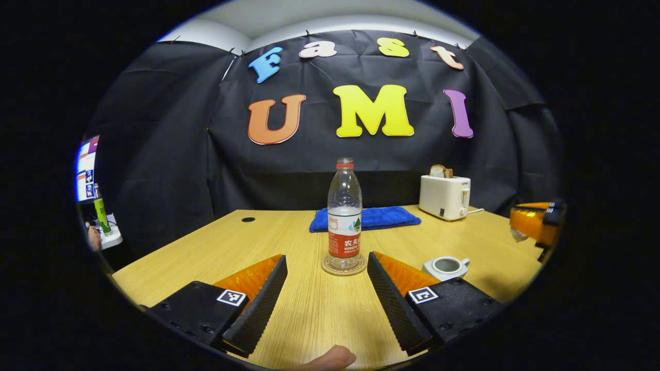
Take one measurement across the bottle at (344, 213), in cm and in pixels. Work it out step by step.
True size ~ 5.1 cm
Edges: (328, 213), (361, 213)
Size in the image = 361 - 328 = 33 px
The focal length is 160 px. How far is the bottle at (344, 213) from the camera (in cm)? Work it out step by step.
Depth = focal length * true size / size in the image = 160 * 5.1 / 33 = 24.7 cm
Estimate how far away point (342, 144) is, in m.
0.636
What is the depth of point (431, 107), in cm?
57.4
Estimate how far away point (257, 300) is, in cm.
6.9
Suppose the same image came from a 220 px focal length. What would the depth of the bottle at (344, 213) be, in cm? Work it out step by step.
Depth = focal length * true size / size in the image = 220 * 5.1 / 33 = 34.0 cm
